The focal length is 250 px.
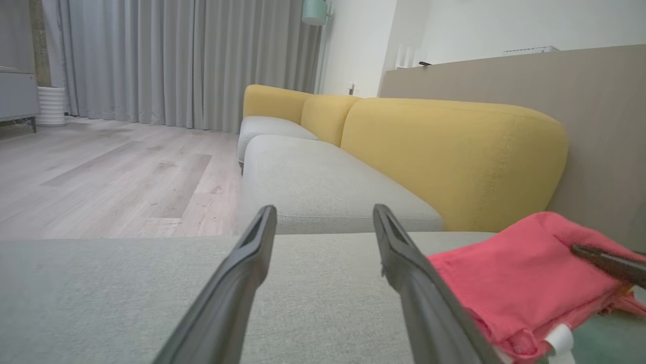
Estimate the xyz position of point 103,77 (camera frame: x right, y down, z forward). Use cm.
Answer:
(-257.6, -134.8, 277.2)

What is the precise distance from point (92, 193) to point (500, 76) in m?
1.913

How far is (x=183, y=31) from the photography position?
9.358ft

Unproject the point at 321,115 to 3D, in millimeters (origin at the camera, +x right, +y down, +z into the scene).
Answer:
(-8, -630, 2018)

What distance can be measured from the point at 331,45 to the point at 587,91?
2719 millimetres

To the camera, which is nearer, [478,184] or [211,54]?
[478,184]

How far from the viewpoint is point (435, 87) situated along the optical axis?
51.27 inches

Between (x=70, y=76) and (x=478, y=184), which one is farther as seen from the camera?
(x=70, y=76)

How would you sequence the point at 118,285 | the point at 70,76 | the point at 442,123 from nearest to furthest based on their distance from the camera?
1. the point at 118,285
2. the point at 442,123
3. the point at 70,76

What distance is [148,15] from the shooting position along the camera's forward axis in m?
2.707

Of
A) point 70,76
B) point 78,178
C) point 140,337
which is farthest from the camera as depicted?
point 70,76

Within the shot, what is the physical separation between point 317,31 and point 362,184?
3.319m

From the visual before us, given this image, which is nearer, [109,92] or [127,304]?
[127,304]

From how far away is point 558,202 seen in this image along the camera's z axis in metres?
0.752

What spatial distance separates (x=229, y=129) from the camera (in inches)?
133.56

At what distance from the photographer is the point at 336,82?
2.672 metres

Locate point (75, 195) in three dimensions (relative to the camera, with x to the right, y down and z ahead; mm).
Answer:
(-1179, 14, 1125)

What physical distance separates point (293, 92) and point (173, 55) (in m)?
1.605

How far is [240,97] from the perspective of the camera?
328.8 centimetres

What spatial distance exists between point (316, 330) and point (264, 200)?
16.61 inches

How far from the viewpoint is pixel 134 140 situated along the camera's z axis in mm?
2210

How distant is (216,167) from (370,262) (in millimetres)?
1757

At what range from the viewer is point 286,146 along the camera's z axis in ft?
3.746
